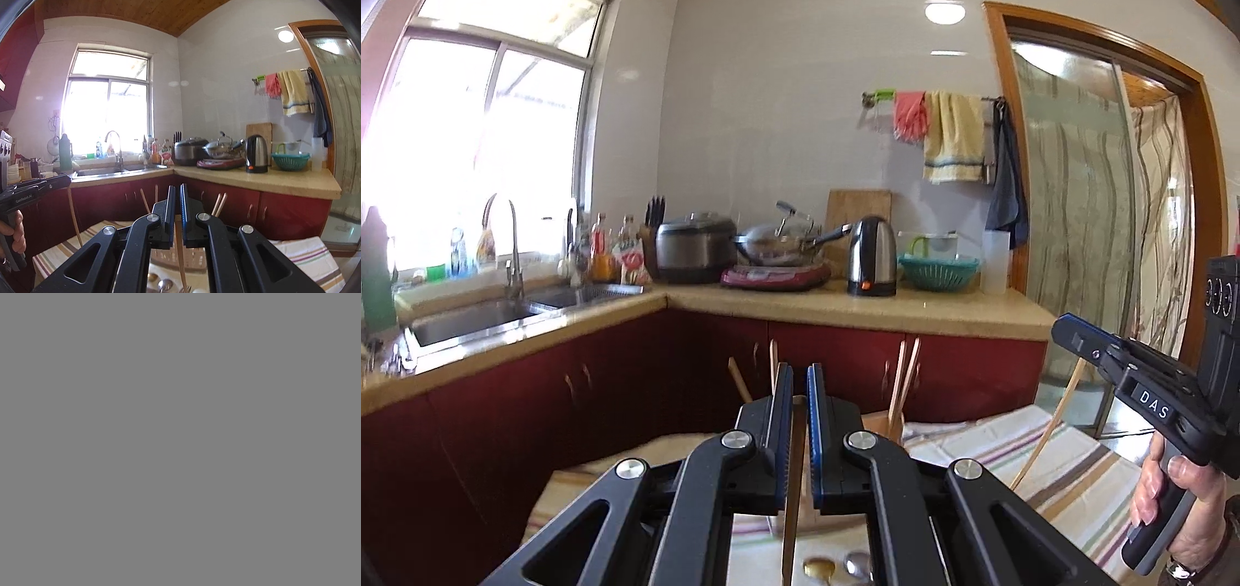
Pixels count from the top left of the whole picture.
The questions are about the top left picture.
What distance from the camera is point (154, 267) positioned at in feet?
0.983

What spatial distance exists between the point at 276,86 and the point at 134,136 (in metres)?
1.554

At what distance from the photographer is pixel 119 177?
83.5cm

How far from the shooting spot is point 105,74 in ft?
4.642

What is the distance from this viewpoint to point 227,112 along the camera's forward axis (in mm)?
1348

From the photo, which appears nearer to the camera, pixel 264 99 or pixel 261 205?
pixel 261 205

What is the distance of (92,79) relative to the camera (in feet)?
4.286

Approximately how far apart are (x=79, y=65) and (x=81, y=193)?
156.3 cm

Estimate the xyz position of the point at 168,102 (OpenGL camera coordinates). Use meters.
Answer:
(-0.160, 0.594, -1.821)

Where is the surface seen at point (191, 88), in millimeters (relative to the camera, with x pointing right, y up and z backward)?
(157, 771, -1755)

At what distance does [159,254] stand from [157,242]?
36.2 cm

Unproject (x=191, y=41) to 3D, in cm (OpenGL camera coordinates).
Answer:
(18.8, 160.7, -168.7)

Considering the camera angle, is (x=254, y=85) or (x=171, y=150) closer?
(x=254, y=85)

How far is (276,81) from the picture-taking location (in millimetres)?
805

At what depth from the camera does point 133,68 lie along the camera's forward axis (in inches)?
65.48

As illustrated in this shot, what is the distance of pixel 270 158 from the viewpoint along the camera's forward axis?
0.915 meters

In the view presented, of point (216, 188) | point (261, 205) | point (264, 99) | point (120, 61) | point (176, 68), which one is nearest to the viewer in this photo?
point (261, 205)

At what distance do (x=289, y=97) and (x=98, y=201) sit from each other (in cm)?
150.1

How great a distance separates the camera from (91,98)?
1.327 metres

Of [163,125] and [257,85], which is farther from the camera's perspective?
[163,125]

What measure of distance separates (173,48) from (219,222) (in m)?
2.485

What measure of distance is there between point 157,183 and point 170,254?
2.409 feet

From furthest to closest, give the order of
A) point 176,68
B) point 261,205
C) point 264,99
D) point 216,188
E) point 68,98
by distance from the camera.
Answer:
point 176,68, point 68,98, point 264,99, point 216,188, point 261,205
